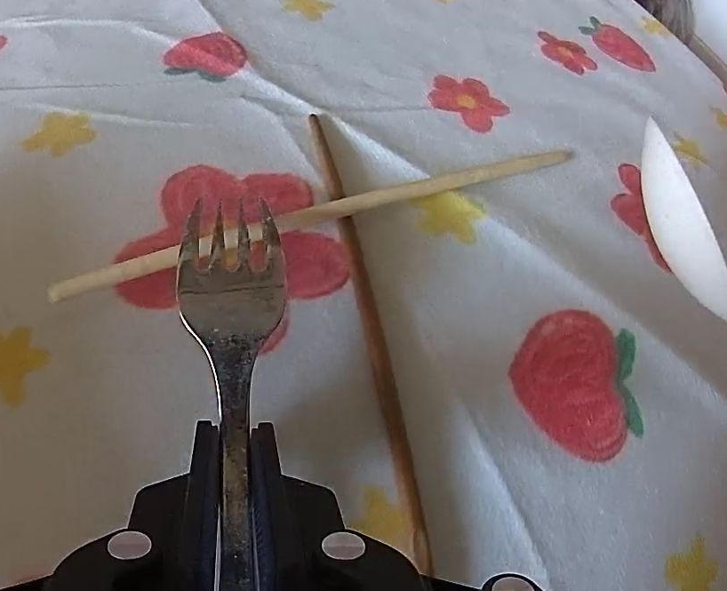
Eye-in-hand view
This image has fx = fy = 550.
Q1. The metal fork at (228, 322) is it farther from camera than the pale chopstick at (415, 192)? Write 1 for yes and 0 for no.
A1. 0

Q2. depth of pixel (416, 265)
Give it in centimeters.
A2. The camera is 17.1 centimeters from pixel (416, 265).

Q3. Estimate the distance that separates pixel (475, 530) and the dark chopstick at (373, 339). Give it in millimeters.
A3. It's about 60 millimeters.

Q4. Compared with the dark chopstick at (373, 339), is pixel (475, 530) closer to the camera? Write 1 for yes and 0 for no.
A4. 1

